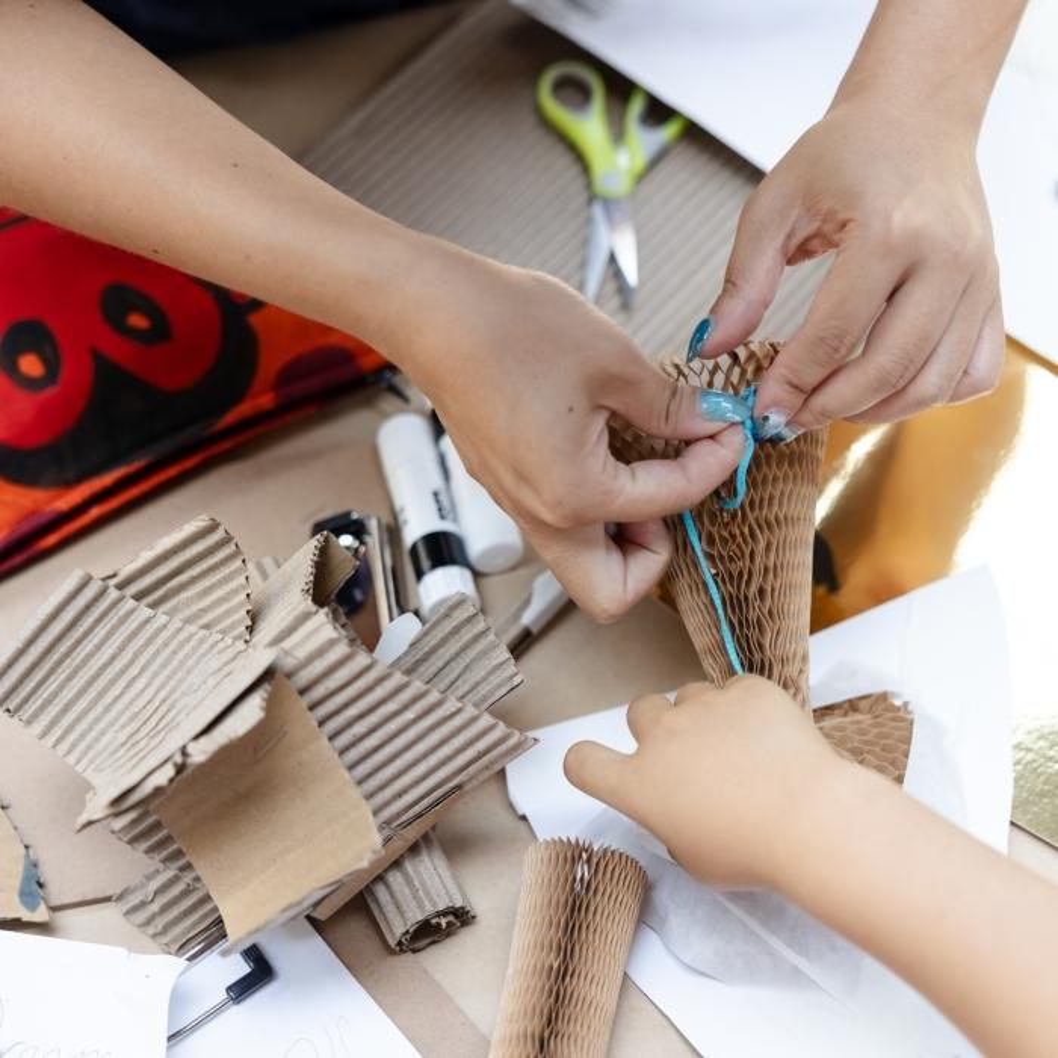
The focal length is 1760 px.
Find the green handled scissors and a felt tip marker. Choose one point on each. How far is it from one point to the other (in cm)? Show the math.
Green handled scissors: pixel (606, 167), depth ≈ 95.0 cm
Felt tip marker: pixel (423, 511), depth ≈ 85.3 cm
Offset across the image ≈ 20.9 cm
Depth offset = 95.0 - 85.3 = 9.7 cm
Straight-line distance = sqrt(offset across the image^2 + depth offset^2) = sqrt(20.9^2 + 9.7^2) = 23.0 cm
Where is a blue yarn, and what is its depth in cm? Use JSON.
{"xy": [729, 507], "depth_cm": 73.2}
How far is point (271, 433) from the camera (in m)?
0.909
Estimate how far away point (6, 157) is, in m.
0.748
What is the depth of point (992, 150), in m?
0.938
